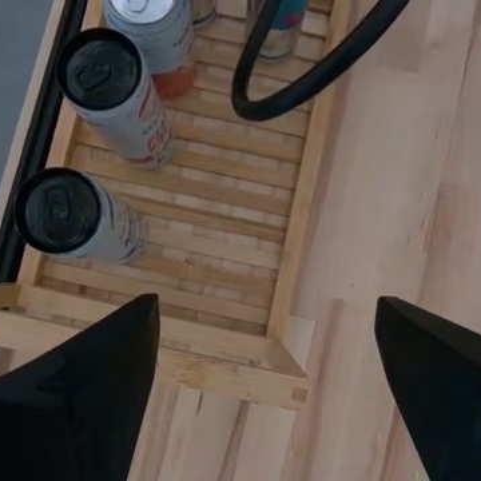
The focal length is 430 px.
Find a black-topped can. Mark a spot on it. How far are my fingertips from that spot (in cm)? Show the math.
Where the fingertips would meet: at (279, 320), depth ≈ 11.0 cm
Black-topped can: at (100, 67), depth ≈ 27.4 cm
Forward = object depth - fingertip depth = 27.4 - 11.0 = 16.4 cm
Right of the fingertips ≈ -9.8 cm
Down from the fingertips ≈ -13.2 cm
Straight-line distance = √(forward² + right² + down²) = √(16.4² + (-9.8)² + (-13.2)²) = 23.2 cm
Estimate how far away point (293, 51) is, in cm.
43.3
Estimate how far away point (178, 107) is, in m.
0.430
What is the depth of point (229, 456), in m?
0.408
